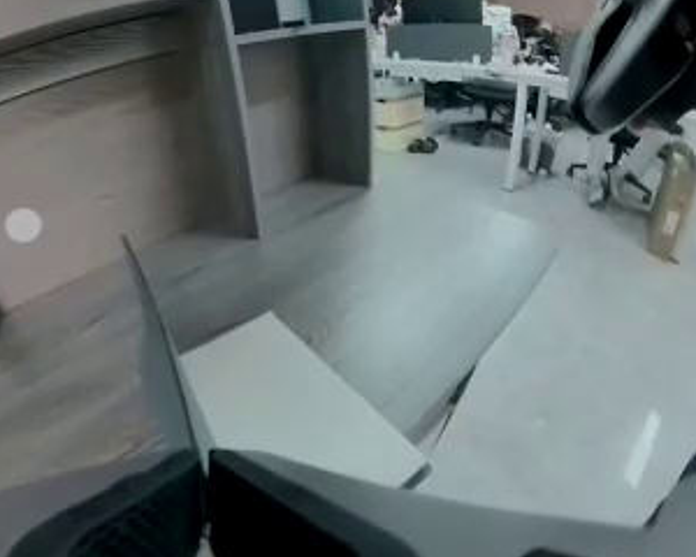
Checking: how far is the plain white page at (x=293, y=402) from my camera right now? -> 28.5 cm
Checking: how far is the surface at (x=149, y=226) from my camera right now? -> 48.2 cm
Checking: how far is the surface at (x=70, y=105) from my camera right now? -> 32.2 cm
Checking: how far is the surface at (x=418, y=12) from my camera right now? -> 231.3 cm
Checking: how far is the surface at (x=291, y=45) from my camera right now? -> 55.4 cm
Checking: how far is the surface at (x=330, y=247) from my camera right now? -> 49.6 cm
